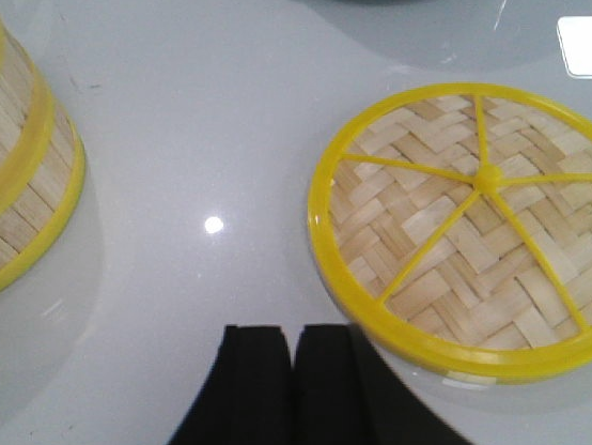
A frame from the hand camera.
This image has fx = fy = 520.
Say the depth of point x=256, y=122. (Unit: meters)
About 0.418 metres.
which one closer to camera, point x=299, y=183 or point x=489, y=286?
Point x=489, y=286.
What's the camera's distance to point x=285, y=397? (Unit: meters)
About 0.093 metres.
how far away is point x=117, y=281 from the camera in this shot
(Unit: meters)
About 0.352 metres.
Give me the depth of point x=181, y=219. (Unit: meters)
About 0.374 metres.
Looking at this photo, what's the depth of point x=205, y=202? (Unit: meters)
About 0.381 metres.
